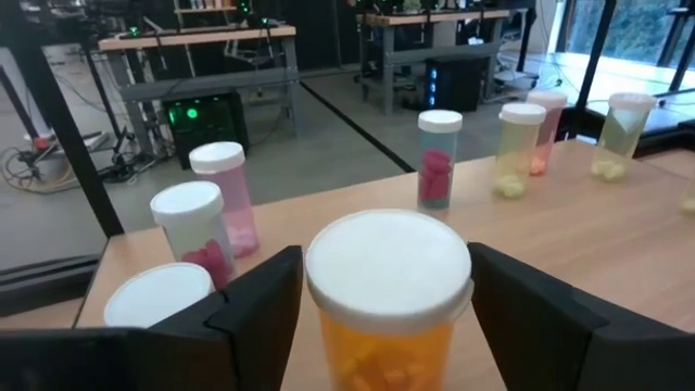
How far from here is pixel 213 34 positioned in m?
2.315

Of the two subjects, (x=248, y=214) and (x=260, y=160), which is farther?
(x=260, y=160)

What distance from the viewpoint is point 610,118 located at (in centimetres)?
25.3

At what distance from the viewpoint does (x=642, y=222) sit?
0.216 metres

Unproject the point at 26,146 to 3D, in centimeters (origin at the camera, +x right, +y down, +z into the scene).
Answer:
(-248.7, -40.6, 267.1)

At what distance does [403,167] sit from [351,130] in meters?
0.807

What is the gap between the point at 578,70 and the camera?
4170 mm

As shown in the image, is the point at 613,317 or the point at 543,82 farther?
the point at 543,82

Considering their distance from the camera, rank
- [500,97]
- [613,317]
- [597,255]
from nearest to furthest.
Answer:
[613,317] < [597,255] < [500,97]

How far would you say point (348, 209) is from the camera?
0.807ft

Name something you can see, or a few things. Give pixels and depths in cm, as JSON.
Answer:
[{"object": "orange bottle", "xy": [388, 315], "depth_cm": 8.1}, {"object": "pink bottles", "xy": [235, 198], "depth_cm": 18.4}]

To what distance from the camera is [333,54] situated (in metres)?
4.021

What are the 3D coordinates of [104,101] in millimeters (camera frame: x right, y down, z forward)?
(-1799, -713, 2547)

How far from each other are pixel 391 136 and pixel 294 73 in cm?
90.3

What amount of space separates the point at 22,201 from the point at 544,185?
9.652 ft

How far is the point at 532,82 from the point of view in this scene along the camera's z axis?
3.988m

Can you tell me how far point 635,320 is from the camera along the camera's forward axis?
0.060 meters

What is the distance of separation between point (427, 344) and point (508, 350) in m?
0.019
